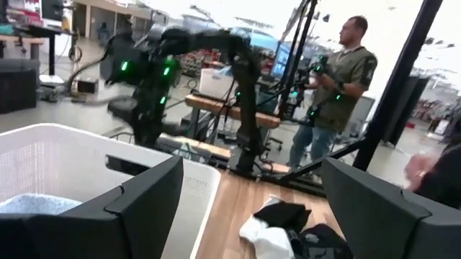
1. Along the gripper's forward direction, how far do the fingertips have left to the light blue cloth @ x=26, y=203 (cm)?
About 8.6 cm along the axis.
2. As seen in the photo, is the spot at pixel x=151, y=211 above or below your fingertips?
In the photo, the spot at pixel x=151, y=211 is below the fingertips.
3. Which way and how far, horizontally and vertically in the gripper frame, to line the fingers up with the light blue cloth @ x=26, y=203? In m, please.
It's 0.206 m left and 0.085 m down in the gripper's frame.
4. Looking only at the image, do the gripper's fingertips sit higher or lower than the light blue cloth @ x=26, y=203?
The gripper's fingertips are higher in the image.
